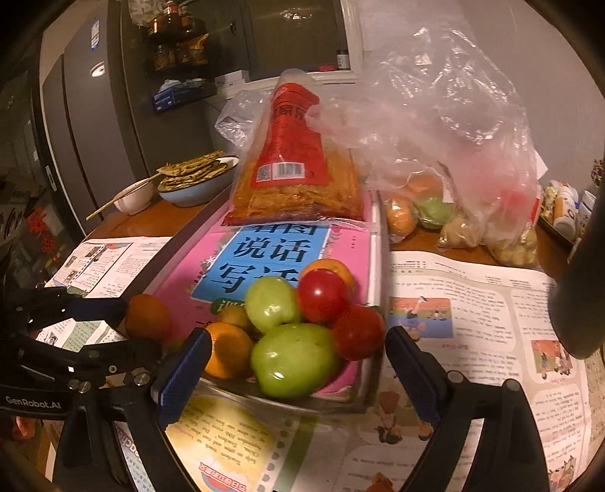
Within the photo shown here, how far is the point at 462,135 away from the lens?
14.6 centimetres

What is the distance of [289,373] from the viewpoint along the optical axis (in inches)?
4.37

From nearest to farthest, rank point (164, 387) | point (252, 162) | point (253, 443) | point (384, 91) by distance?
1. point (164, 387)
2. point (253, 443)
3. point (384, 91)
4. point (252, 162)

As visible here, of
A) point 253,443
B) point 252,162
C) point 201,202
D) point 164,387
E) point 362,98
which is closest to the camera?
point 164,387

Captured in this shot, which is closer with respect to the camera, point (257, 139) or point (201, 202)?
point (257, 139)

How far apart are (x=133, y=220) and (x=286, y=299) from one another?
18.76 inches

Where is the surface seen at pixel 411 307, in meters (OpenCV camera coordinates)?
(0.095, 0.037, 0.181)

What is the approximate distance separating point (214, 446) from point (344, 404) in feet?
0.30

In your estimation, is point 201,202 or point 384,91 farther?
point 201,202

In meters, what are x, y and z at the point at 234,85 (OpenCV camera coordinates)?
(-0.376, -1.021, 0.997)

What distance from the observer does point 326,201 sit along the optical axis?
0.848 feet

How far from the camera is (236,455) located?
0.11 metres

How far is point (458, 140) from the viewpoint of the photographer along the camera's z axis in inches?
6.08

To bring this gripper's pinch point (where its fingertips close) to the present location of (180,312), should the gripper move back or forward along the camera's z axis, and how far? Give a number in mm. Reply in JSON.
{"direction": "forward", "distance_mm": 65}

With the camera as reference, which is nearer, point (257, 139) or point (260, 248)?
point (260, 248)

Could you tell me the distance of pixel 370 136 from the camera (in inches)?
8.50

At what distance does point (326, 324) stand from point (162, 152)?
1119mm

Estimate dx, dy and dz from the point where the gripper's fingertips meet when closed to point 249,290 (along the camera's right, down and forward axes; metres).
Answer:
(-0.037, -0.018, 0.034)

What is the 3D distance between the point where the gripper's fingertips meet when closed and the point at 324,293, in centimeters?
2.3

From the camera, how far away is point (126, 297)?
0.585 feet

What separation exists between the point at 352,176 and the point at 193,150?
3.788 ft

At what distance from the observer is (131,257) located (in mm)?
300

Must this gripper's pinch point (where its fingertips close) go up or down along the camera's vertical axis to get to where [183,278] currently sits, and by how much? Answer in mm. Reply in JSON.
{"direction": "up", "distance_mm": 21}

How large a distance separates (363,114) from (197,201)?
324mm

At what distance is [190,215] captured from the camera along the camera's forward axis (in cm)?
37.7

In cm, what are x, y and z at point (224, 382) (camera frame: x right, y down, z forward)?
(-4.5, 6.9, 11.9)

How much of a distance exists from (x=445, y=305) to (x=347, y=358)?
116 mm
